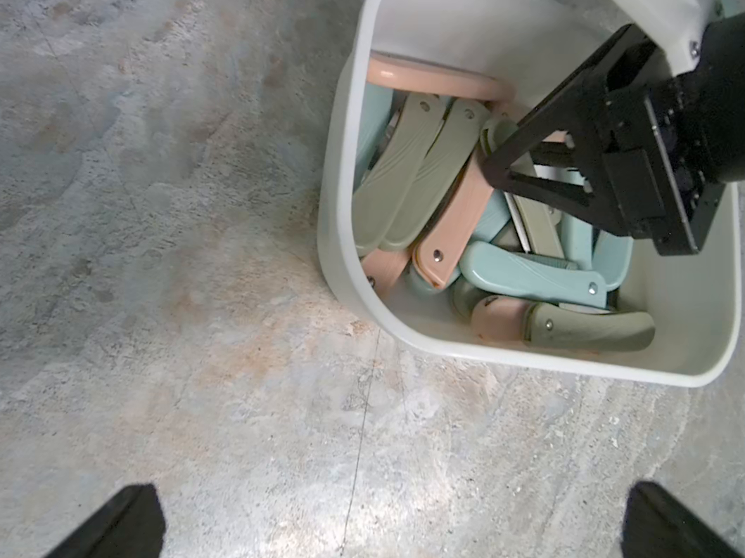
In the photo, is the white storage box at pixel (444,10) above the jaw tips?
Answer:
Yes
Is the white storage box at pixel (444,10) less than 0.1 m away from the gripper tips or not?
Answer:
No
